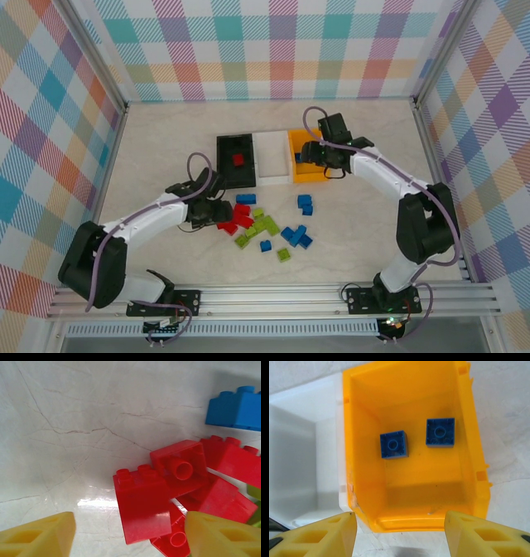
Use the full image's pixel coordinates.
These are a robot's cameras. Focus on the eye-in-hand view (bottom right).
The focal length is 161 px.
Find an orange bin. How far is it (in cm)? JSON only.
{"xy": [411, 479], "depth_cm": 21.3}
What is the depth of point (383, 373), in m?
0.166
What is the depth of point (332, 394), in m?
0.194
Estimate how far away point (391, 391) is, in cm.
19.6
